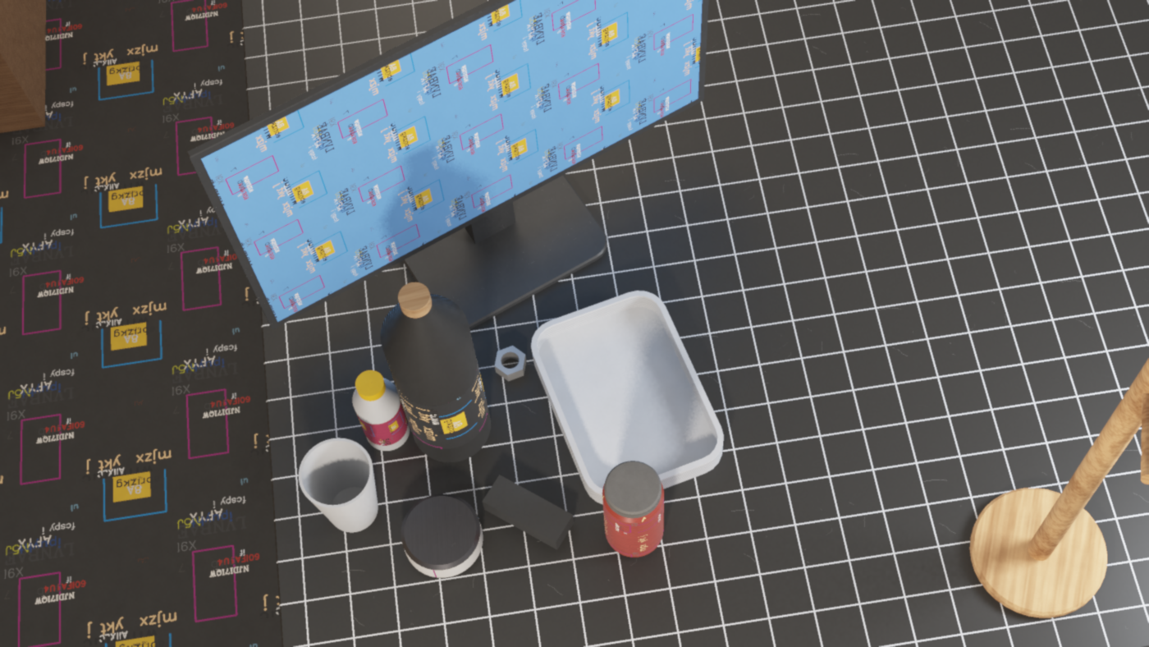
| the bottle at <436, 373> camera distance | 1.55 m |
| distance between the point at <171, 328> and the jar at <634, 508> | 1.47 m |
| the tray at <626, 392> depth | 1.78 m |
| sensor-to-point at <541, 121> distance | 1.71 m |
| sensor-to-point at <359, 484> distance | 1.73 m |
